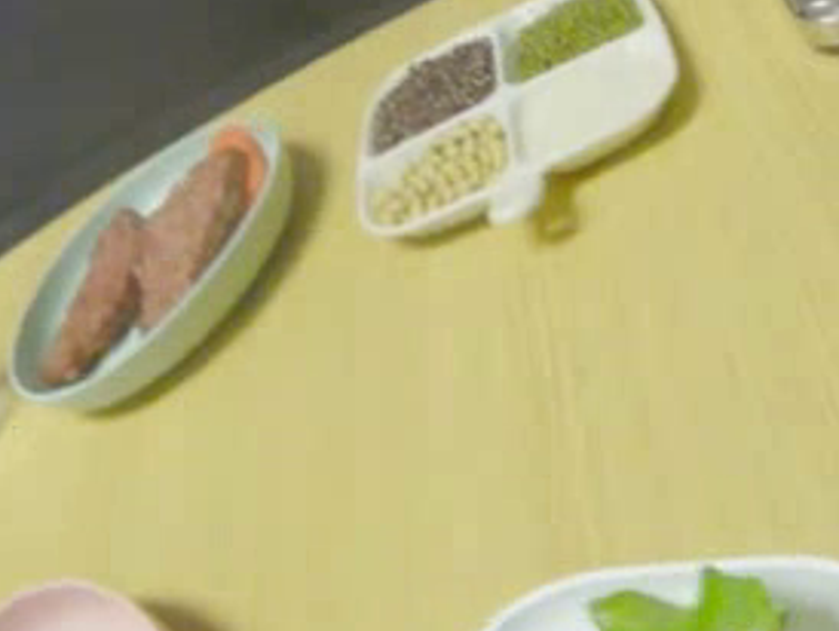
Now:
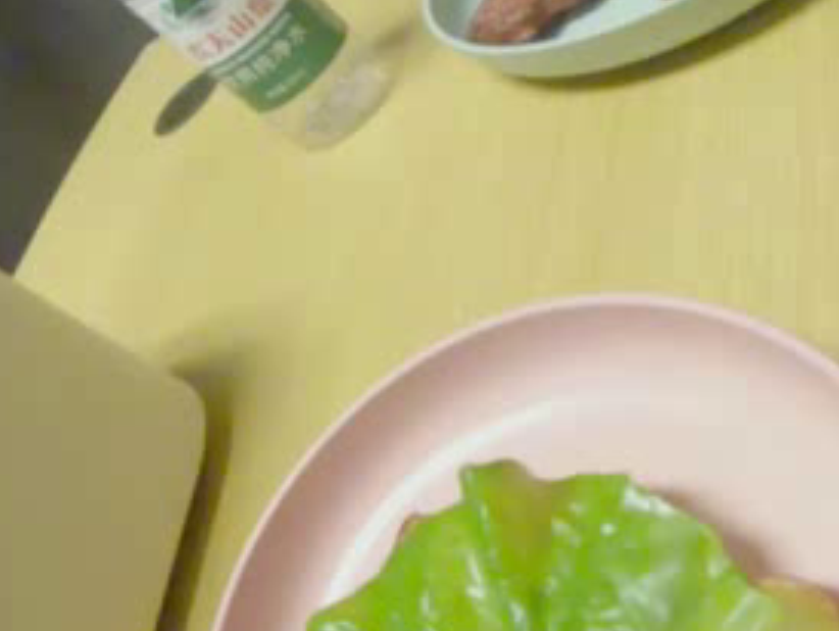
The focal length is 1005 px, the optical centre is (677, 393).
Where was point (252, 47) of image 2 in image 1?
out of view
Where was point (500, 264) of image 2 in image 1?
[48, 557]
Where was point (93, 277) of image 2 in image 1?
out of view
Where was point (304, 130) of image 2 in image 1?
out of view
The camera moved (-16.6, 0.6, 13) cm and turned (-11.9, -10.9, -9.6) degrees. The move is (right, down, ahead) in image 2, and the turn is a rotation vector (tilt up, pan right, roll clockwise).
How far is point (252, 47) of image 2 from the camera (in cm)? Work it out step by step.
Match in image 1: out of view, so can't triangulate
Estimated depth ~ 39.5 cm
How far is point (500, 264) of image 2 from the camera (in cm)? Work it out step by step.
Match in image 1: (48, 557)
Lens distortion: too large to triangulate
Estimated depth ~ 34.8 cm
